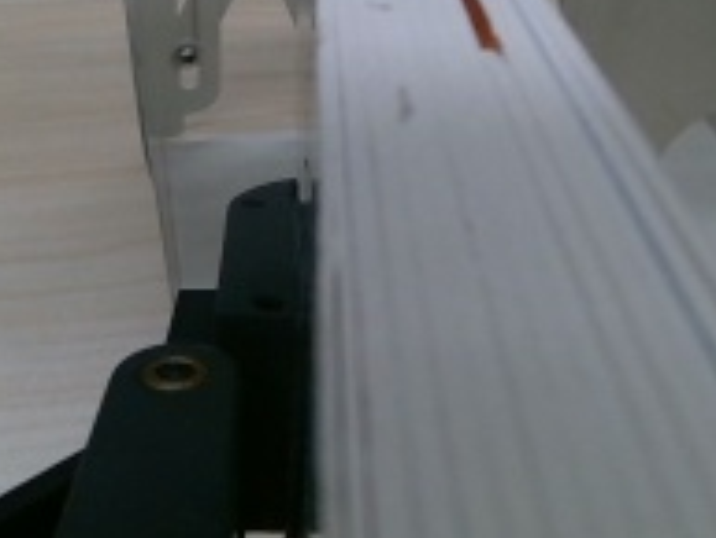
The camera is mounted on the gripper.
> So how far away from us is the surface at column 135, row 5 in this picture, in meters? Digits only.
0.238
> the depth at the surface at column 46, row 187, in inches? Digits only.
10.6
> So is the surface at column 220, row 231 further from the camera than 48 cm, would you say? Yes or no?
no
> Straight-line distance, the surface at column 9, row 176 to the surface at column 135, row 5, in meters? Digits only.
0.079
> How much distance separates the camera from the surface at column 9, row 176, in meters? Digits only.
0.271
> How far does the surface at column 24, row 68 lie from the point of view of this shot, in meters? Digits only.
0.307
